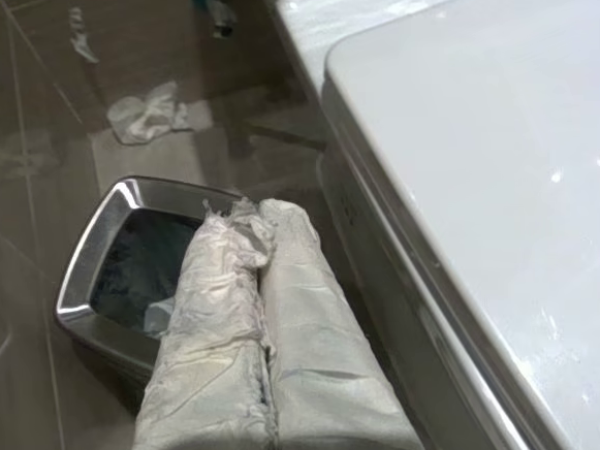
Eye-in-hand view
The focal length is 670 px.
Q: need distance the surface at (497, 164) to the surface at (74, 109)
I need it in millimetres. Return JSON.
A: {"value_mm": 708}
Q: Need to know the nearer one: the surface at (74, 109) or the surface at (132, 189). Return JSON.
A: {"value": "surface at (132, 189)"}
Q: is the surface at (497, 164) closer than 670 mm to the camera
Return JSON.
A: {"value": true}
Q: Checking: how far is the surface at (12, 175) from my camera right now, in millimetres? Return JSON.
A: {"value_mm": 632}
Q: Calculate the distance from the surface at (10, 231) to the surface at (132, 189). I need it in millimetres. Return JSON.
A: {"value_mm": 124}
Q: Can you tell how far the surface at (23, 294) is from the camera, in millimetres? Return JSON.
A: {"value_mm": 562}
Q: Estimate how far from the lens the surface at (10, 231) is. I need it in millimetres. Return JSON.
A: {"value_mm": 579}
